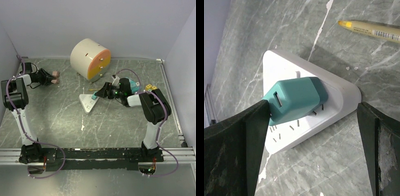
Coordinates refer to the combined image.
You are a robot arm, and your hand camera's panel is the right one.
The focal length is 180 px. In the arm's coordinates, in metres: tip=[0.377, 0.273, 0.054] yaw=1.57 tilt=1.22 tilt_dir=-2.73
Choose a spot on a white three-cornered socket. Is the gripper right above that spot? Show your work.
White three-cornered socket: pixel (342, 94)
Spot straight below the gripper: (317, 103)
Gap right in the image ~ 0.011 m
Gap up in the image ~ 0.008 m
Image right, in the arm's axes = (cos(yaw), sin(yaw)) = (cos(1.57), sin(1.57)) = (0.001, 1.000)
Image up, in the arm's axes = (-sin(yaw), cos(yaw)) = (-1.000, 0.001)
Move = gap right * image right + gap up * image up = 0.011 * (0.001, 1.000) + 0.008 * (-1.000, 0.001) = (-0.008, 0.011) m
Goal = tip + move = (0.377, 0.273) + (-0.008, 0.011) = (0.369, 0.284) m
Length of the move = sqrt((-0.008)**2 + 0.011**2) = 0.014 m
Lined up (within 0.02 m)? 0.014 < 0.02, so yes
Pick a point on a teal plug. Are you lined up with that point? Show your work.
Teal plug: pixel (295, 98)
Spot straight below the gripper: (317, 103)
Gap right in the image ~ -0.001 m
Gap up in the image ~ 0.003 m
Image right, in the arm's axes = (cos(yaw), sin(yaw)) = (cos(1.57), sin(1.57)) = (0.001, 1.000)
Image up, in the arm's axes = (-sin(yaw), cos(yaw)) = (-1.000, 0.001)
Move = gap right * image right + gap up * image up = -0.001 * (0.001, 1.000) + 0.003 * (-1.000, 0.001) = (-0.003, -0.001) m
Goal = tip + move = (0.377, 0.273) + (-0.003, -0.001) = (0.374, 0.272) m
Length of the move = sqrt((-0.003)**2 + (-0.001)**2) = 0.003 m
Lined up (within 0.02 m)? 0.003 < 0.02, so yes
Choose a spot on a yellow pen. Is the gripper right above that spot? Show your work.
Yellow pen: pixel (388, 34)
Spot straight below the gripper: (317, 103)
Gap right in the image ~ 0.043 m
Gap up in the image ~ 0.058 m
Image right, in the arm's axes = (cos(yaw), sin(yaw)) = (cos(1.57), sin(1.57)) = (0.001, 1.000)
Image up, in the arm's axes = (-sin(yaw), cos(yaw)) = (-1.000, 0.001)
Move = gap right * image right + gap up * image up = 0.043 * (0.001, 1.000) + 0.058 * (-1.000, 0.001) = (-0.058, 0.043) m
Goal = tip + move = (0.377, 0.273) + (-0.058, 0.043) = (0.319, 0.316) m
Length of the move = sqrt((-0.058)**2 + 0.043**2) = 0.072 m
Lined up (within 0.02 m)? 0.072 >= 0.02, so no
